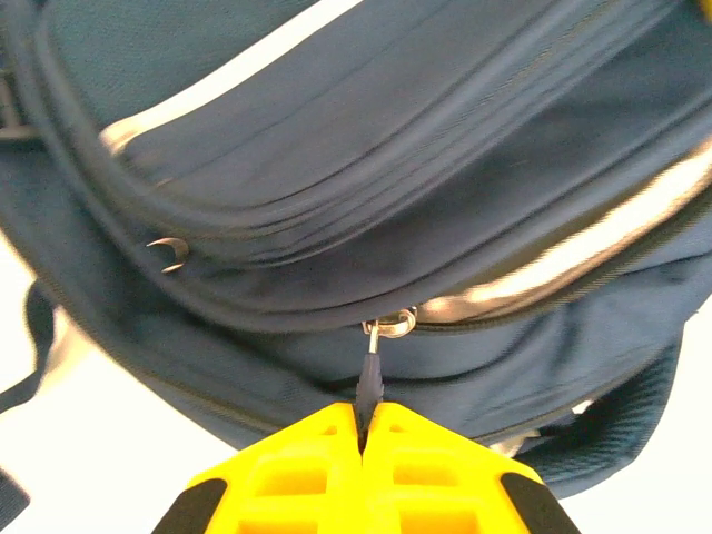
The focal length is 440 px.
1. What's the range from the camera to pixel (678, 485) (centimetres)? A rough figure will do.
The estimated depth of pixel (678, 485) from the camera is 25 cm.
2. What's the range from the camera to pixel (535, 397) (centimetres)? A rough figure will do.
The estimated depth of pixel (535, 397) from the camera is 14 cm.
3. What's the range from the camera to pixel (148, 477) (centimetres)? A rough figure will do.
The estimated depth of pixel (148, 477) from the camera is 20 cm.
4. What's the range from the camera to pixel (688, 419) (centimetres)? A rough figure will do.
The estimated depth of pixel (688, 419) from the camera is 26 cm.
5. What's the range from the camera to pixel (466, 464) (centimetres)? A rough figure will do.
The estimated depth of pixel (466, 464) from the camera is 7 cm.
